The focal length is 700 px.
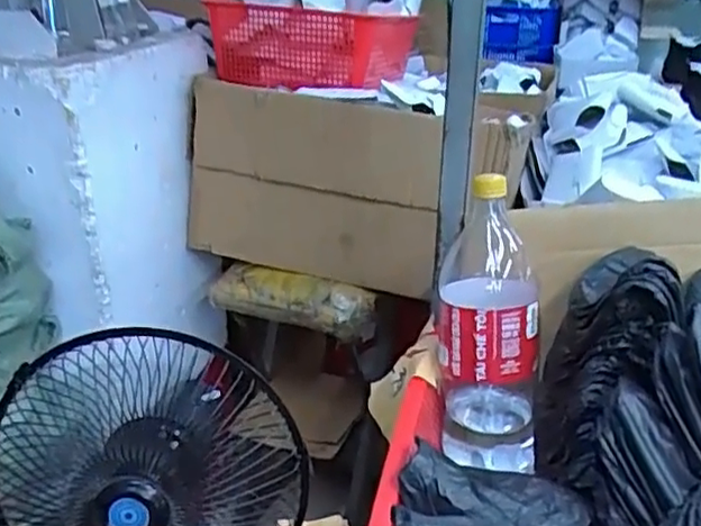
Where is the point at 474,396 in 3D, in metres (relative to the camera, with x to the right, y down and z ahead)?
(0.130, 0.139, 0.737)

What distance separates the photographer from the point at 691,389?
48.6 centimetres

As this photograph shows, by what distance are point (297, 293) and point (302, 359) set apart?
0.530 meters

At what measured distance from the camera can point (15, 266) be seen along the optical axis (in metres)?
1.017

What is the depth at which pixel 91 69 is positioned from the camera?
104.5 cm

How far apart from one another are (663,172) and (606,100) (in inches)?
9.25

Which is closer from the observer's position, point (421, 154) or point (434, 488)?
point (434, 488)

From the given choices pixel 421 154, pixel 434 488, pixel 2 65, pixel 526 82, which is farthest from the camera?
pixel 526 82

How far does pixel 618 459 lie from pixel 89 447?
37.8 cm

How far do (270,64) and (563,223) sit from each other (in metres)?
0.846

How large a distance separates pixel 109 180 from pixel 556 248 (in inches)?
32.25

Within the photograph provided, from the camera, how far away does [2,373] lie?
3.391 feet

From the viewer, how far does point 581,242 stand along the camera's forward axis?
738 millimetres

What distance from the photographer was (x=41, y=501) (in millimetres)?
507

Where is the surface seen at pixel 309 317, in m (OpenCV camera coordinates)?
(-0.075, 0.099, 1.287)

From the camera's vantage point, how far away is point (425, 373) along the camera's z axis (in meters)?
0.681

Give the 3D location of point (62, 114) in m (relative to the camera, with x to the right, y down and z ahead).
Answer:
(-0.427, -0.221, 1.045)

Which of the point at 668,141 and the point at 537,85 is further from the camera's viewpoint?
the point at 537,85

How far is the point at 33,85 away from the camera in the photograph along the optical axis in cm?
103.2

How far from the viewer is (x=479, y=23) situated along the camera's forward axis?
71.6cm

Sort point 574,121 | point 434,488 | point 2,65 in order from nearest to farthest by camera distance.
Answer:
point 434,488, point 2,65, point 574,121

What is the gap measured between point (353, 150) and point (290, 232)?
7.90 inches
